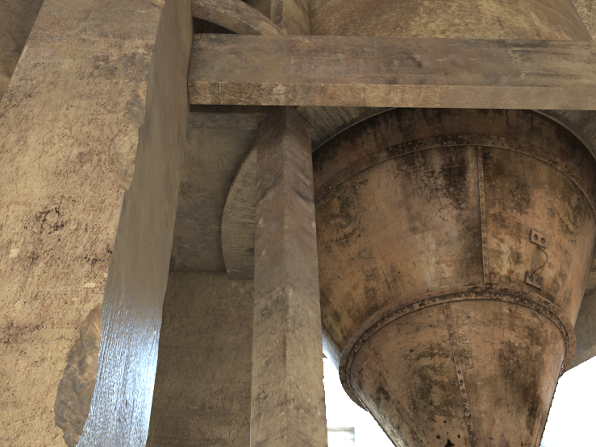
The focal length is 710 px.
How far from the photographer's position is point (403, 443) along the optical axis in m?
5.35

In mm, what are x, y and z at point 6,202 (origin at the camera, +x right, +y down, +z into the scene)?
(-1117, -78, 2760)

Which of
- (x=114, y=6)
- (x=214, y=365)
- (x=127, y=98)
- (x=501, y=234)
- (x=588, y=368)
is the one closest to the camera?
(x=127, y=98)

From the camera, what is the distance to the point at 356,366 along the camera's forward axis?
5794 millimetres

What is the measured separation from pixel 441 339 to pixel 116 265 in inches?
127

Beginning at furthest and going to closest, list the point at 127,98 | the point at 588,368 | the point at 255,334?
the point at 588,368 → the point at 255,334 → the point at 127,98

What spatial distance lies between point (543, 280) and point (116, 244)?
12.9 ft

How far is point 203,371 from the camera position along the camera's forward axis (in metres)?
6.43

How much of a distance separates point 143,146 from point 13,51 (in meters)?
3.31

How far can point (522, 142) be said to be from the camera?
5.89 m

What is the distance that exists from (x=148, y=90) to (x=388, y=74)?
2236 millimetres

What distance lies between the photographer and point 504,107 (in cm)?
525

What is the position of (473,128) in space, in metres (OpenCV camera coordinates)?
(1.41, -0.75, 5.86)

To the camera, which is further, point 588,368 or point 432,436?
point 588,368

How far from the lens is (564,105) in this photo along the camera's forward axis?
5255 mm

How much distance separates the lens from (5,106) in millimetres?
3226

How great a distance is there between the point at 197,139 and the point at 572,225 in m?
3.24

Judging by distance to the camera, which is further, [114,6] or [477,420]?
[477,420]

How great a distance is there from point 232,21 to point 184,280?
9.23 ft

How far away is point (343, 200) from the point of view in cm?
599

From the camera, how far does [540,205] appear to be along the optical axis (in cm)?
577

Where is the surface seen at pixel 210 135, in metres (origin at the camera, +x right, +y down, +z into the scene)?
(-0.75, -0.74, 6.27)

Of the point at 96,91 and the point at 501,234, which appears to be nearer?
the point at 96,91
